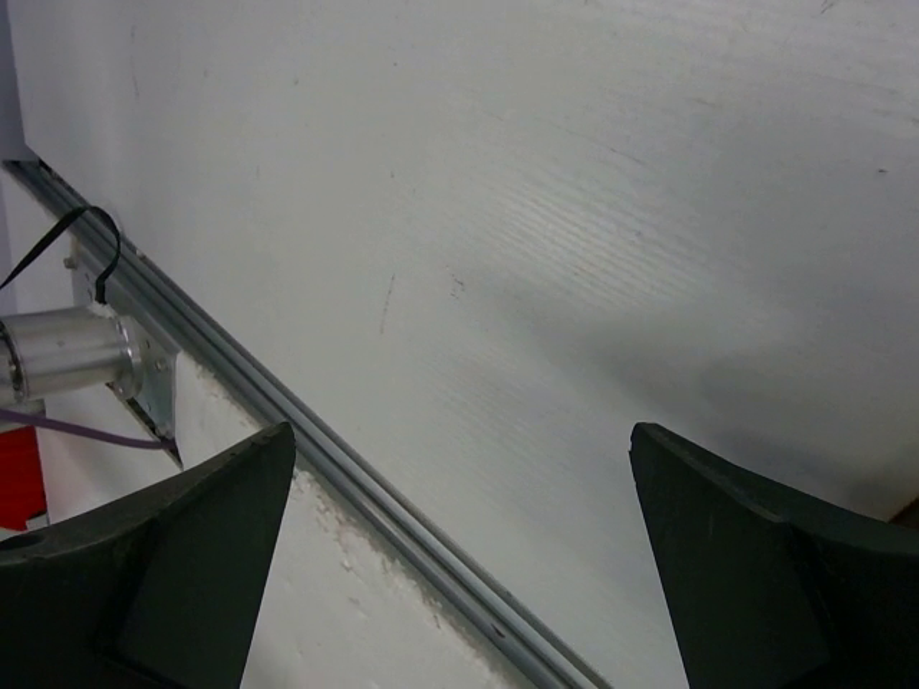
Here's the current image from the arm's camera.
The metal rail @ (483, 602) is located 6in from the end effector's fingertips.
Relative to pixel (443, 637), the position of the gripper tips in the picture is higher.
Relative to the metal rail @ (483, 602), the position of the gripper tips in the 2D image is higher.
